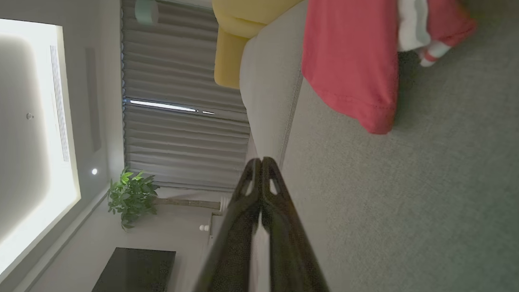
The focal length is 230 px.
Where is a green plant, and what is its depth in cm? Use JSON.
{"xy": [130, 196], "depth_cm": 318.0}
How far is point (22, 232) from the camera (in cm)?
242.9
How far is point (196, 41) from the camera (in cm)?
334.3
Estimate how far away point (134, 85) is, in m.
3.499
